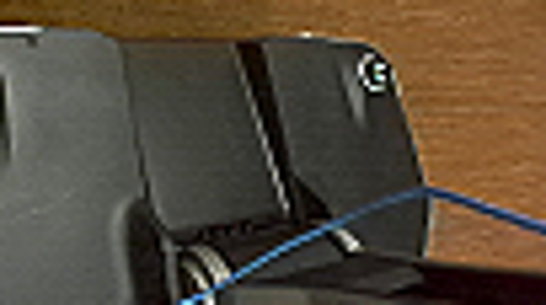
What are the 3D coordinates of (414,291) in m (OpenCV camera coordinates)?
(0.103, 0.102, 0.380)

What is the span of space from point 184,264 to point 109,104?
186 mm

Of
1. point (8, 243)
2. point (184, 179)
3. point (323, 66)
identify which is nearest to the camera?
point (8, 243)

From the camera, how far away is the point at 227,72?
64.6 cm

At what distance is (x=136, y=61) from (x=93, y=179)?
0.18 metres

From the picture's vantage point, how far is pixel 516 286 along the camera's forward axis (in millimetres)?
333

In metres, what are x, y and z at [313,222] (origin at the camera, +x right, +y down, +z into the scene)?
(0.042, 0.075, 0.542)

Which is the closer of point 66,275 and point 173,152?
point 66,275

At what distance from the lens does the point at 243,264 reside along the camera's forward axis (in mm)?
425

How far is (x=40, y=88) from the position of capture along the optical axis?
17.89 inches

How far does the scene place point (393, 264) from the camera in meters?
0.41

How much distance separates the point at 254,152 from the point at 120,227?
0.703 ft

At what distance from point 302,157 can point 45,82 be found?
12.42 inches

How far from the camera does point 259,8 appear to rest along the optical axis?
29.44 inches

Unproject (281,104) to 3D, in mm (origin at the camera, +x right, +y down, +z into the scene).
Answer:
(9, -62, 623)

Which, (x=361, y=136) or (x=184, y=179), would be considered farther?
(x=361, y=136)

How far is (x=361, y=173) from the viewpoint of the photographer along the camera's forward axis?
0.67 meters

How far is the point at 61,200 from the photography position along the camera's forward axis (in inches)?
17.42

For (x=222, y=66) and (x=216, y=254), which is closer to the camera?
(x=216, y=254)

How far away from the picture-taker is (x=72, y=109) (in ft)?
1.53

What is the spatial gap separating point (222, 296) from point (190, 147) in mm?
215

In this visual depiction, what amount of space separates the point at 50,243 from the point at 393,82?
0.54m

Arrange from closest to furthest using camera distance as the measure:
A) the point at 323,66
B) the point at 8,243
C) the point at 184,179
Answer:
the point at 8,243, the point at 184,179, the point at 323,66
